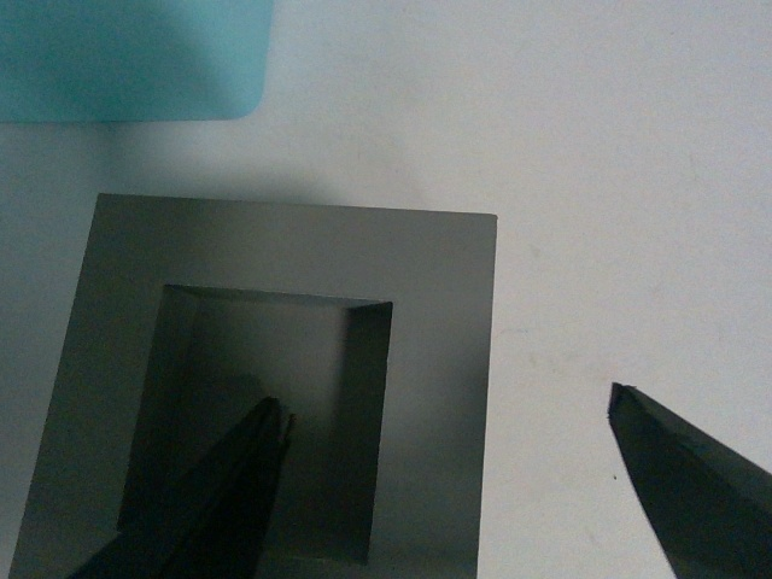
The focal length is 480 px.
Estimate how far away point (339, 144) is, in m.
0.195
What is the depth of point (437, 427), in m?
0.091
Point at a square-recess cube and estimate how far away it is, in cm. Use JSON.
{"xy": [344, 313], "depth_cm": 11.0}
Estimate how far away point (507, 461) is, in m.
0.164
